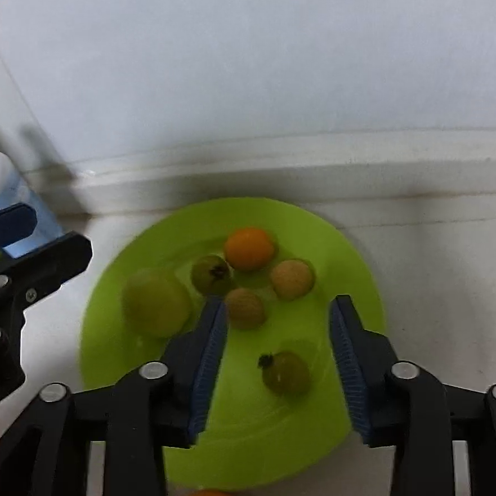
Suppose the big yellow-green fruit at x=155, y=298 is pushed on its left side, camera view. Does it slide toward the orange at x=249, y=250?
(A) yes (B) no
A

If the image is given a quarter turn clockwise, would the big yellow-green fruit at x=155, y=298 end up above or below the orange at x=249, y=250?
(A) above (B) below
A

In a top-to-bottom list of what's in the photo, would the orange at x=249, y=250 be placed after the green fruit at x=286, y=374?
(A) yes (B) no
B

